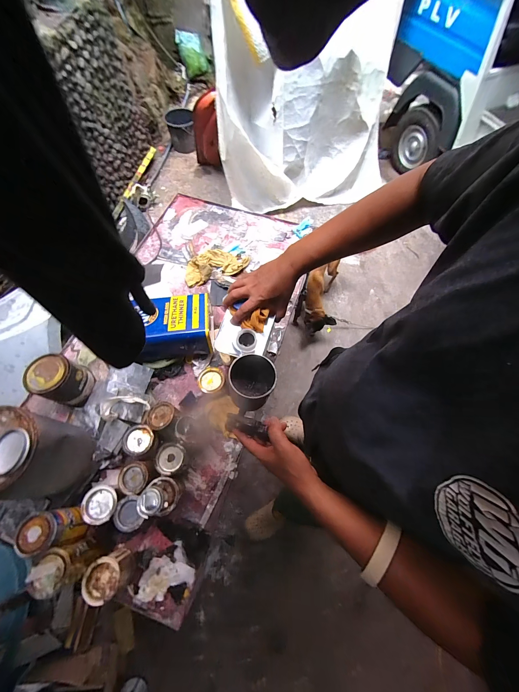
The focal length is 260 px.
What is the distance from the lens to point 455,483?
0.768ft

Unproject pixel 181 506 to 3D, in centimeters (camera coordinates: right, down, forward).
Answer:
(-19.0, 38.9, 64.2)

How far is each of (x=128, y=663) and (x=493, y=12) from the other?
359.4 cm

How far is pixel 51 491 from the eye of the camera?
576 millimetres

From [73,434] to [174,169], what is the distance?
8.305 ft

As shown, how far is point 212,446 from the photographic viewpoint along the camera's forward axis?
70.1 centimetres

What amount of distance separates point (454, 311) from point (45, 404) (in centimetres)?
96.1

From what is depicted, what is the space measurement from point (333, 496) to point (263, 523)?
3.212 feet

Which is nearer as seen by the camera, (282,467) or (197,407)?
(282,467)

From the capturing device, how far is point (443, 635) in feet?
0.94

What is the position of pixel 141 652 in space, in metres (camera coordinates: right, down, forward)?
(-0.458, 1.191, 1.029)

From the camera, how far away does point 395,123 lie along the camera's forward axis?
6.780 ft

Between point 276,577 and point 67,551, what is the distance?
40.28 inches

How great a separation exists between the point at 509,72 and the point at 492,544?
2522 millimetres

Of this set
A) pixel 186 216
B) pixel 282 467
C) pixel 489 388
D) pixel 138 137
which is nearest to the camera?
pixel 489 388

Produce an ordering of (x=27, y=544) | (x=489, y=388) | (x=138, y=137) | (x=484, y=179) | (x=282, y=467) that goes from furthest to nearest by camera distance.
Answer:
(x=138, y=137) → (x=27, y=544) → (x=282, y=467) → (x=484, y=179) → (x=489, y=388)

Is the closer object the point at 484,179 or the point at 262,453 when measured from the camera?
the point at 484,179

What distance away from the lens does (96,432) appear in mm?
686

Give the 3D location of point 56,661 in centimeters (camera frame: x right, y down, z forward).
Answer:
(-69.5, 108.2, 90.7)

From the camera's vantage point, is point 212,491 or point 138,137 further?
point 138,137

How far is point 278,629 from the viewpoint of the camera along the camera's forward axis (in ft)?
3.62

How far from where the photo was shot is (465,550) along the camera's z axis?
0.733ft

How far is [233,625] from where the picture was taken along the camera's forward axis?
1087mm
